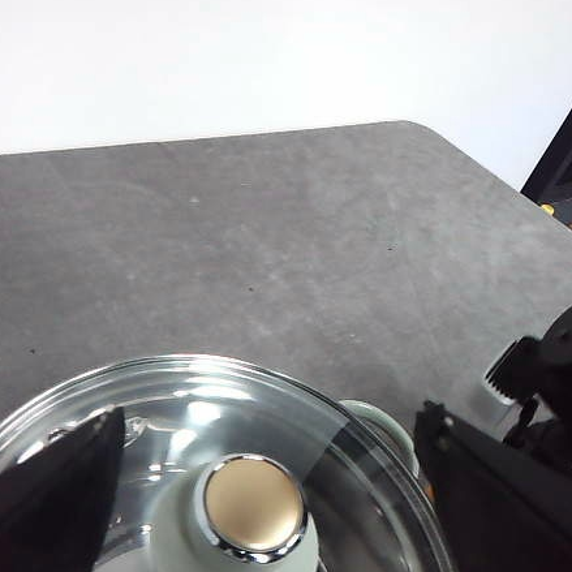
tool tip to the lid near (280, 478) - 0.12 m.
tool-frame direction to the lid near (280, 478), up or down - Down.
